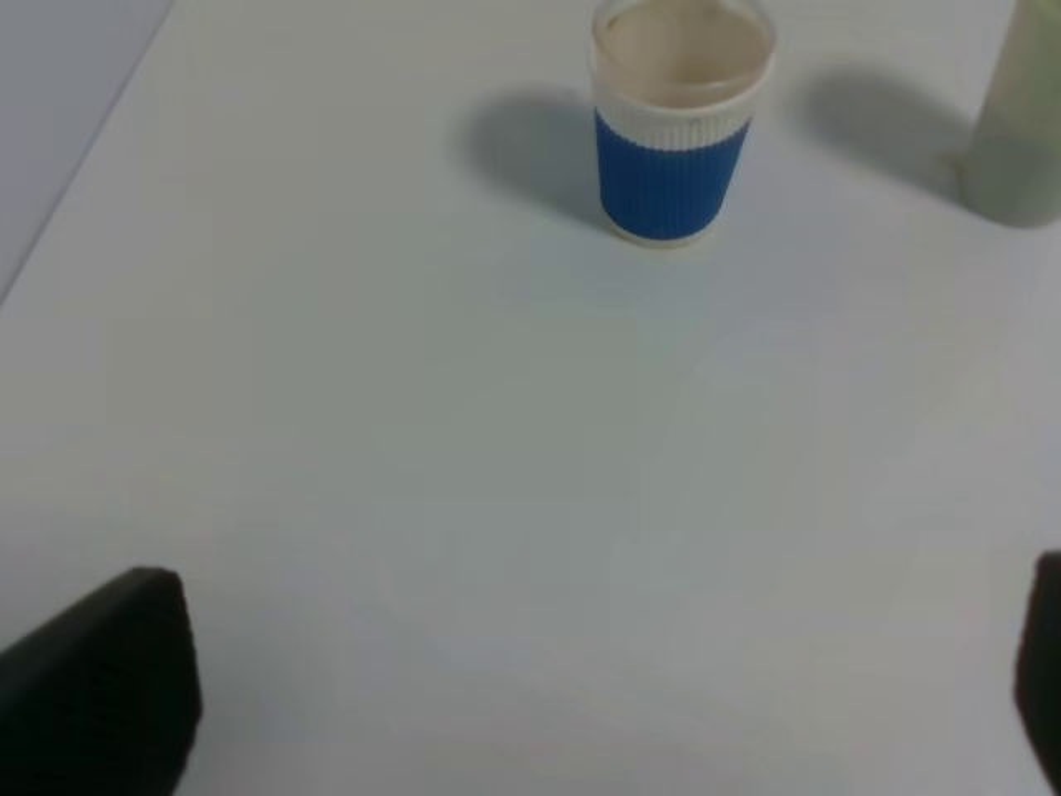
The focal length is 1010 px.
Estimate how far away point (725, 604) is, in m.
0.366
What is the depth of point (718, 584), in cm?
37.1
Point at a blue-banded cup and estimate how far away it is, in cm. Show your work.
Pixel: (680, 125)
Edge pixels: (595, 121), (751, 121)
Apparent size = 751 - 595 = 156 px
Physical size ~ 6.6 cm
Distance = focal length * physical size / apparent size = 1010 * 6.6 / 156 = 42.7 cm
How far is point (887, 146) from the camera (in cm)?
52.8
